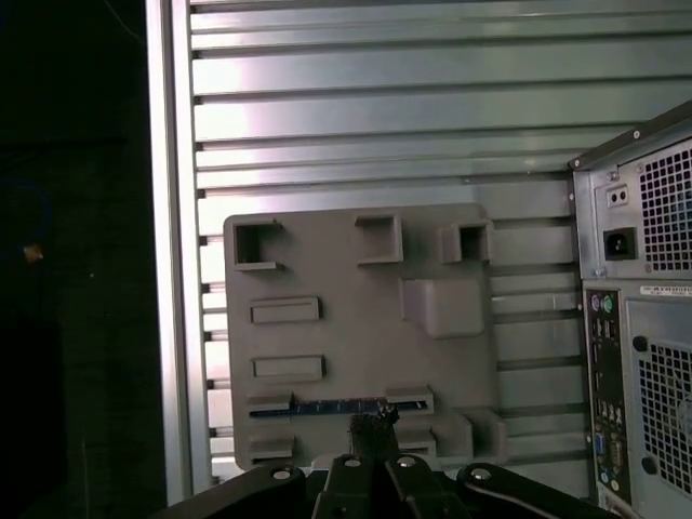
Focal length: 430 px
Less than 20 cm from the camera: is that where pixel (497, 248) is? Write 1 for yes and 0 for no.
0

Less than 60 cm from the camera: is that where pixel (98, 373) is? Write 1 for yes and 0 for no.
0

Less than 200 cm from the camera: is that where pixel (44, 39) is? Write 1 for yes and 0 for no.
1

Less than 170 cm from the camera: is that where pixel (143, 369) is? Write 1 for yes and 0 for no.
1

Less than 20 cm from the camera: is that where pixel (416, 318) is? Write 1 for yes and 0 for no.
0

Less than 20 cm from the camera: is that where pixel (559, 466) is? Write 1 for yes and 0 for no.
0

